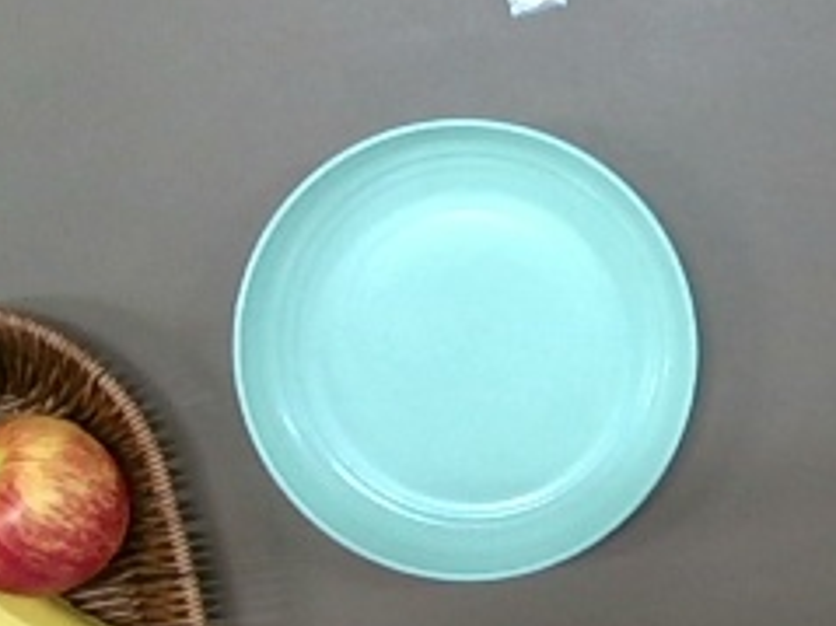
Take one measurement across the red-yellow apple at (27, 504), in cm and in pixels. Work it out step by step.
Real span: about 7.2 cm
Edges: (27, 417), (27, 592)
Apparent span = 592 - 417 = 175 px
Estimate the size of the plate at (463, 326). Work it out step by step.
Real span: about 19.8 cm
Edges: (236, 349), (697, 349)
Apparent span = 697 - 236 = 461 px
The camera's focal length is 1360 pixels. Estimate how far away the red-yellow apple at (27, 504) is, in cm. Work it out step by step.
Depth = focal length * real span / apparent span = 1360 * 7.2 / 175 = 56.0 cm
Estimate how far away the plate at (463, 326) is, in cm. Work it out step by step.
Depth = focal length * real span / apparent span = 1360 * 19.8 / 461 = 58.4 cm
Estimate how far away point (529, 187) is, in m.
0.588
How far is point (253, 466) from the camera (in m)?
0.611
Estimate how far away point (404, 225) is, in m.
0.593
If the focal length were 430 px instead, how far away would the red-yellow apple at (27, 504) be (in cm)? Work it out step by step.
Depth = focal length * real span / apparent span = 430 * 7.2 / 175 = 17.7 cm
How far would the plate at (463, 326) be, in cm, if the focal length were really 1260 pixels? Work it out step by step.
Depth = focal length * real span / apparent span = 1260 * 19.8 / 461 = 54.1 cm
